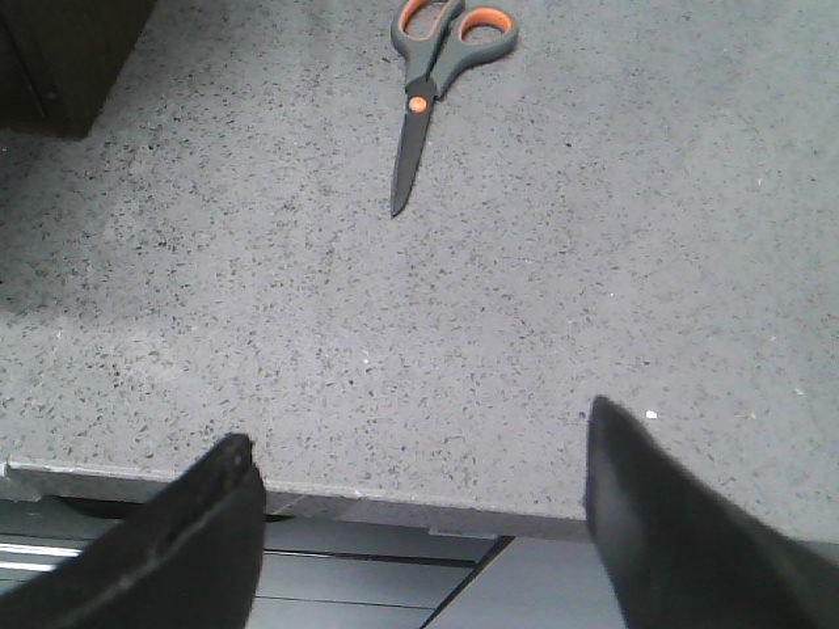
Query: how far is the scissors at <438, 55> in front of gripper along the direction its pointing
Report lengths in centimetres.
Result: 33cm
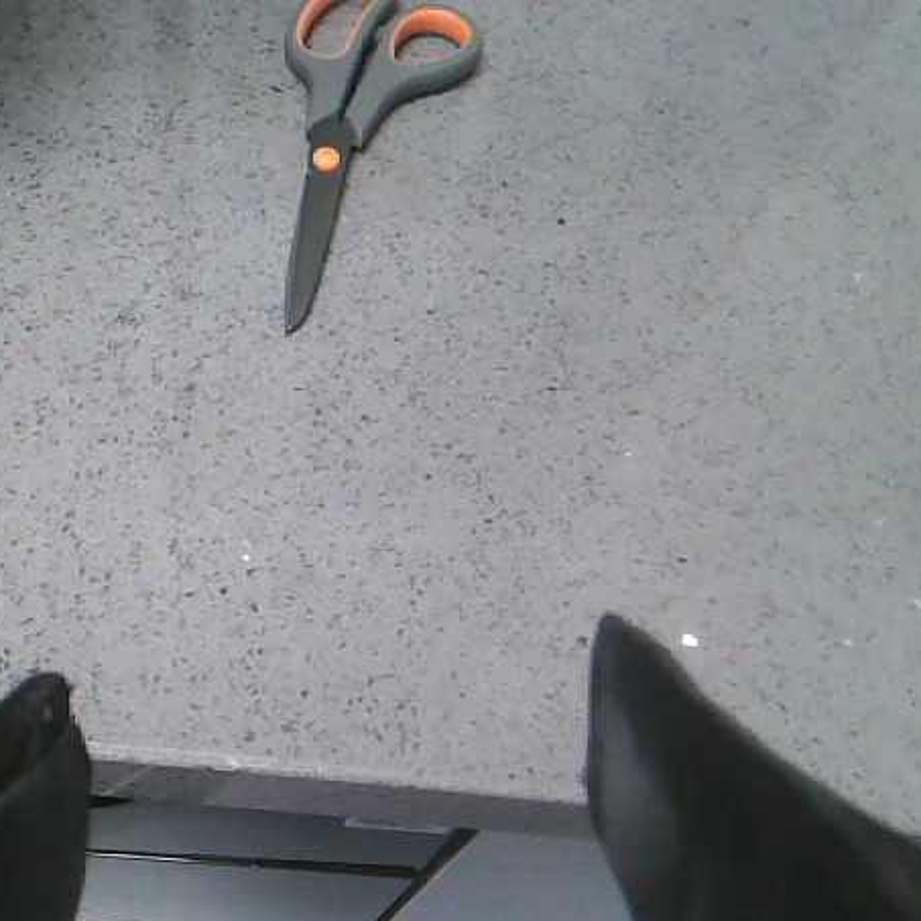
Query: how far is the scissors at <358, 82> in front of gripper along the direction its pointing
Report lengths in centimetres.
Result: 34cm
